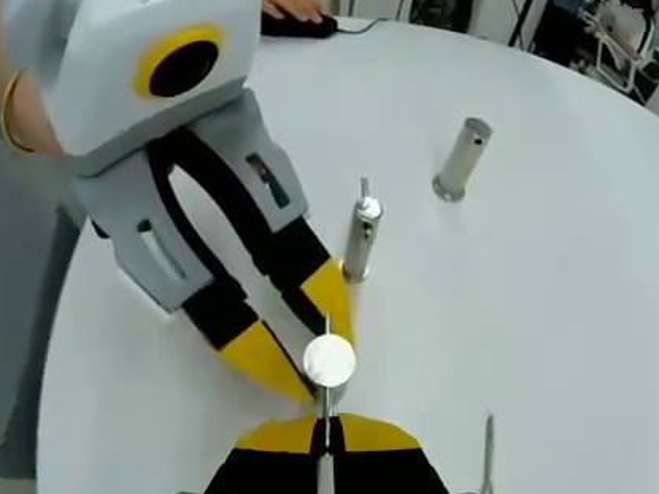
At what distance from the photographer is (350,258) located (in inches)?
7.19

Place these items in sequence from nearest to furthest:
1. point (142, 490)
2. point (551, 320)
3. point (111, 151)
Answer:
point (111, 151)
point (142, 490)
point (551, 320)

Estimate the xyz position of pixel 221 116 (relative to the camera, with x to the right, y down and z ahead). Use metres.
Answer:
(-0.043, -0.054, 0.125)

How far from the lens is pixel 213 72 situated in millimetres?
91

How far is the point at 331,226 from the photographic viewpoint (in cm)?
22.0

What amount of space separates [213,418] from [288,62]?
13.35 inches

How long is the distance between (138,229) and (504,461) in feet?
0.719

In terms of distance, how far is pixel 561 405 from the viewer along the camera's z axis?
0.163 metres

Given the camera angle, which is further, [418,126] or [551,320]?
[418,126]

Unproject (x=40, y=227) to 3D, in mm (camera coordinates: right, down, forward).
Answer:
(-229, -20, 194)

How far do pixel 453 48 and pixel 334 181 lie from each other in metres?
0.310

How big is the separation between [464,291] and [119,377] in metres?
0.220

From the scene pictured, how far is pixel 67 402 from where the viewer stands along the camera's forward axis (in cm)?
14.6

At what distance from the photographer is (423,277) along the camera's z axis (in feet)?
0.672

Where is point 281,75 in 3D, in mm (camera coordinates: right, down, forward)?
(-47, -177, 311)

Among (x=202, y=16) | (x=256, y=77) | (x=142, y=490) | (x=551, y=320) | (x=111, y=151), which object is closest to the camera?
(x=202, y=16)

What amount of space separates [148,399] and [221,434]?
0.048 meters

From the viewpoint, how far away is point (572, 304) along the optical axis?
0.200 m

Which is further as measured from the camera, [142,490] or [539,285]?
[539,285]

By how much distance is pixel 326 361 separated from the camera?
11.4cm

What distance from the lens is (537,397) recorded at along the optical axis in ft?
0.547

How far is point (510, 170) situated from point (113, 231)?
0.955 feet
